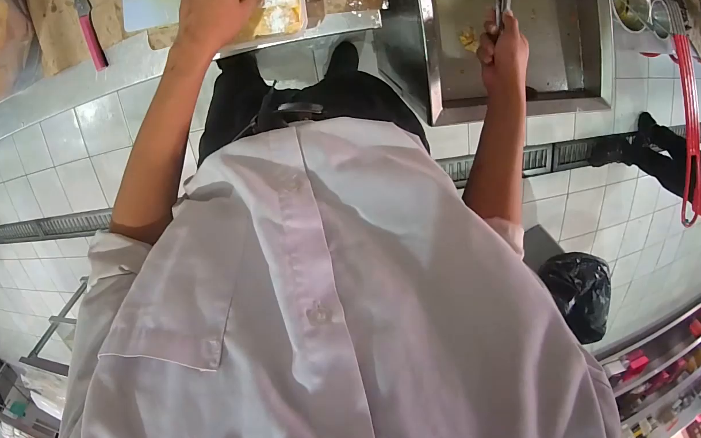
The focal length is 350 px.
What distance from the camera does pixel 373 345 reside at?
18.8 cm

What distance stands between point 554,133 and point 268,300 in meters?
1.564

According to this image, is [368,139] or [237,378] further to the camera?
[368,139]

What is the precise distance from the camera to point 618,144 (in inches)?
58.31

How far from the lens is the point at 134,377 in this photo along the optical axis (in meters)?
0.178

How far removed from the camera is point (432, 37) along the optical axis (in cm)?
47.6

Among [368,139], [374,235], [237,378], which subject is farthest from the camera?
[368,139]

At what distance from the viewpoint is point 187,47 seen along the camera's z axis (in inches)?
12.90

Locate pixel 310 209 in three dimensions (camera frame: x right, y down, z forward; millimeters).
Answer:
(-28, -7, 246)

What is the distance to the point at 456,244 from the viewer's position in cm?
23.3

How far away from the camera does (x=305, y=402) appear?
0.164 m

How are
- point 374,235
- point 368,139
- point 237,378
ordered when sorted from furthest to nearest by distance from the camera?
point 368,139
point 374,235
point 237,378

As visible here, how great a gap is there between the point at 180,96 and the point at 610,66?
0.731 metres

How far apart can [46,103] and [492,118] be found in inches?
31.09

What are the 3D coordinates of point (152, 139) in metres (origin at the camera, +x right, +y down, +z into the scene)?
(-0.210, -0.081, 0.325)

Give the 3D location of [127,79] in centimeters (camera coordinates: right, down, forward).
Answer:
(-37.1, -22.9, 47.3)

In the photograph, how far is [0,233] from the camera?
1.512 m

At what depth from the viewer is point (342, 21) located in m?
0.452

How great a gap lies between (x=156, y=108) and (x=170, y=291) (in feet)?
0.736

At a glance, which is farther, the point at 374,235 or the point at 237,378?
the point at 374,235

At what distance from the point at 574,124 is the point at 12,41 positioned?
1.987 m

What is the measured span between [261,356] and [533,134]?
1.554 meters
